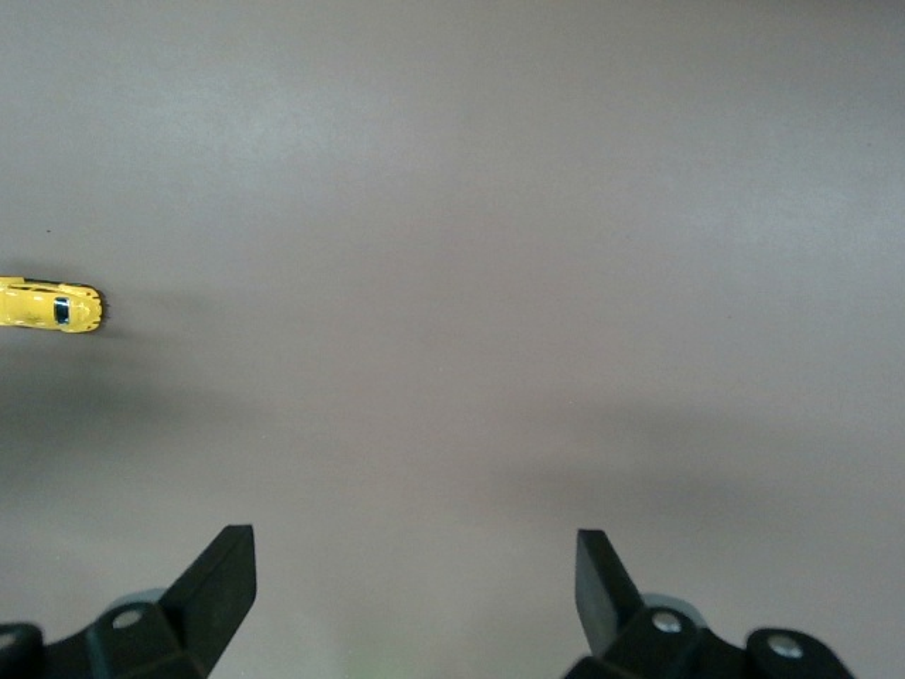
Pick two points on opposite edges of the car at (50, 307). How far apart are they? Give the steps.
Real size ≈ 4.5 cm
Endpoints: (48, 329), (53, 283)
Size in the image = √((53 - 48)² + (329 - 283)²) = 46 px
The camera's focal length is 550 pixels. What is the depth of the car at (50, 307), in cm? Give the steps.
Distance from the camera = focal length × real size / size in the image = 550 × 4.5 / 46 = 53.8 cm
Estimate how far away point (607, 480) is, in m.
0.566
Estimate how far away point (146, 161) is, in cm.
51.5
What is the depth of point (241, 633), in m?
0.607
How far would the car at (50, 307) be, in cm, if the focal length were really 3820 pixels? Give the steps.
Distance from the camera = focal length × real size / size in the image = 3820 × 4.5 / 46 = 373.7 cm
